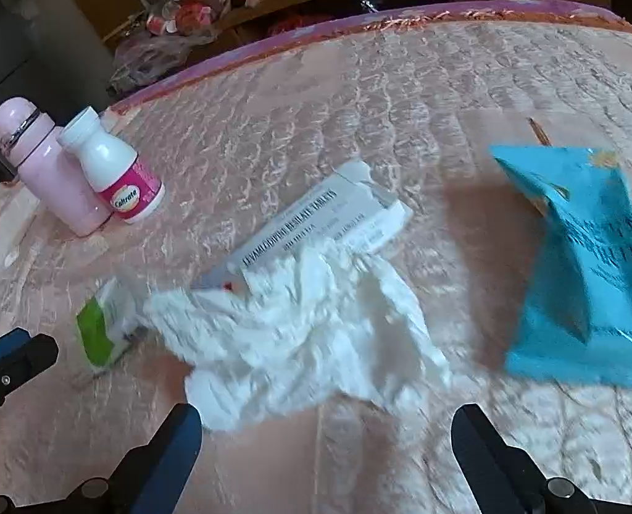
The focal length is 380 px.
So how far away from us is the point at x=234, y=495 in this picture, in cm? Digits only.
13.9
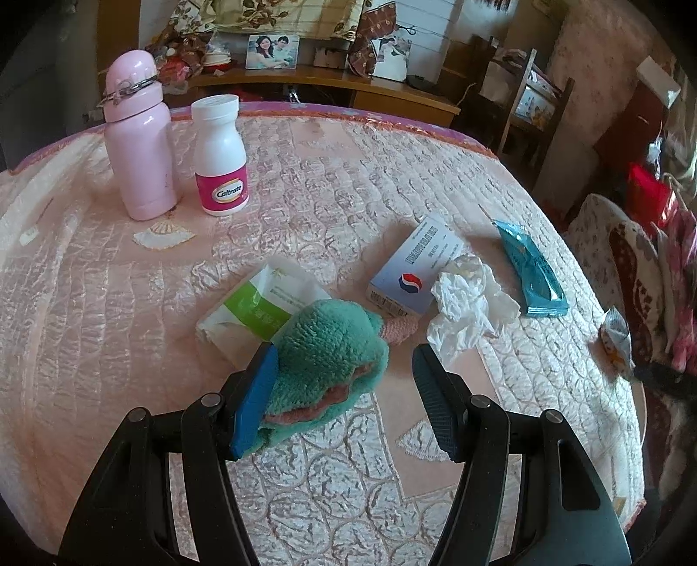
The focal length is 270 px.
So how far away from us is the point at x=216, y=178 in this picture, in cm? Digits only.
19.7
